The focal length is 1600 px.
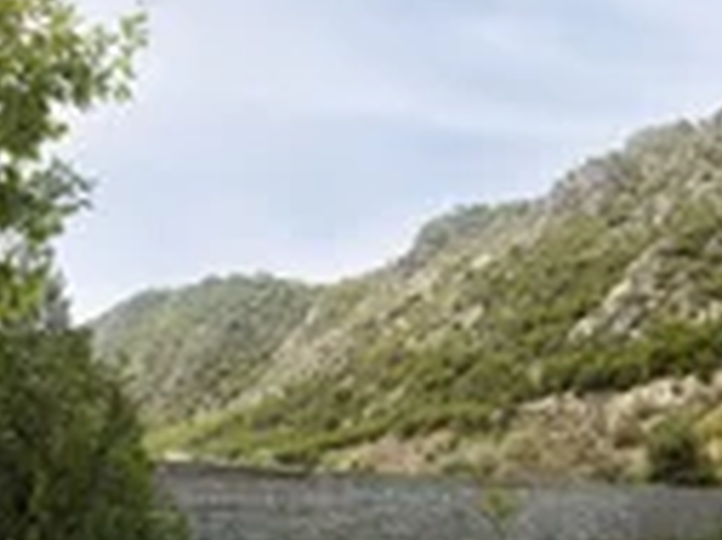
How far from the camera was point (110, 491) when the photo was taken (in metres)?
20.0

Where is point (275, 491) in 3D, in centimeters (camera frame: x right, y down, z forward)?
(-113, 347, 2629)

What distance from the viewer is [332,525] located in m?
27.4

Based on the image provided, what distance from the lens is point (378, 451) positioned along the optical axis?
82.6 m

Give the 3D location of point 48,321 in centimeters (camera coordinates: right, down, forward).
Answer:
(-376, 68, 2280)

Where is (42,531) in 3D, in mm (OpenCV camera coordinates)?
(-3227, 2873, 19167)

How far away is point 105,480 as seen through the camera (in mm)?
20030

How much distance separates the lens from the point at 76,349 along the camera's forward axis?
20793 millimetres

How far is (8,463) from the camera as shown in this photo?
64.7 feet

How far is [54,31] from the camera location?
1498 cm

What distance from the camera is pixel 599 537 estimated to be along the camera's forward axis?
35702 mm

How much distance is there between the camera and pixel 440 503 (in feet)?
99.0
